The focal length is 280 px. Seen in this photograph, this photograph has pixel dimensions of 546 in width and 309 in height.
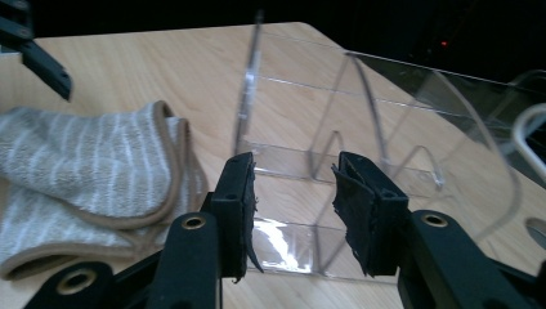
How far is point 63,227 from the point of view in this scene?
8.07 inches

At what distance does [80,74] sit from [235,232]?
14.70 inches

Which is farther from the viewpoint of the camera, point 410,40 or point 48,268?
point 410,40

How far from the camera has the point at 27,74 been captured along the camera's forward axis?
1.064 ft

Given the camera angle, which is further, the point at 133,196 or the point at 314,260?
the point at 314,260

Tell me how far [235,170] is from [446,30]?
6.677 ft

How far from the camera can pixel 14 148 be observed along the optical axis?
7.66 inches

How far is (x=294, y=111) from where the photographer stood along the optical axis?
0.372 meters

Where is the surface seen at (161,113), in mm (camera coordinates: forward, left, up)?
(269, 106, 40)

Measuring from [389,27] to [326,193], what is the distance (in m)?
1.422

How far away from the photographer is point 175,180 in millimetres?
228

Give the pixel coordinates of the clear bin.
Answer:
[359,129]

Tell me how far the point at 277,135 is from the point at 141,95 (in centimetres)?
17.2

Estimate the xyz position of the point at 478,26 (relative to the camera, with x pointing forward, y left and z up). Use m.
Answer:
(1.510, -1.125, 0.703)

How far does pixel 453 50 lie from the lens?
167.6 cm

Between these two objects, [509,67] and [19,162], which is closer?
[19,162]

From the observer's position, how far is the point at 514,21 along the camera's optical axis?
1310 millimetres

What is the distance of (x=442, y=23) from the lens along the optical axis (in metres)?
1.533
